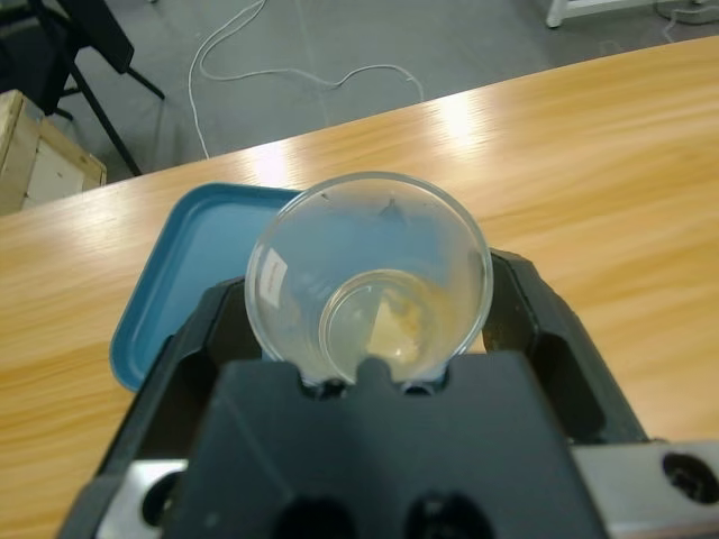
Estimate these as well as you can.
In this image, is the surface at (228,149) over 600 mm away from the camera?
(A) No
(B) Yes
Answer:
B
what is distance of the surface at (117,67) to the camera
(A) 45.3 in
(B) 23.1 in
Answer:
A
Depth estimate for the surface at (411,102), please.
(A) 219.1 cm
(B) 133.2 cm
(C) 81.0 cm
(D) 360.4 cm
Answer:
B
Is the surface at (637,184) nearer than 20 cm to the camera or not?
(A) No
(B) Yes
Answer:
A
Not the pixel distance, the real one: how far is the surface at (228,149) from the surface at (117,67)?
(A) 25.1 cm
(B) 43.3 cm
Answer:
B
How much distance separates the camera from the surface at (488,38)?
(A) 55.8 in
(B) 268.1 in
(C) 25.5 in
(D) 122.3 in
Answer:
A
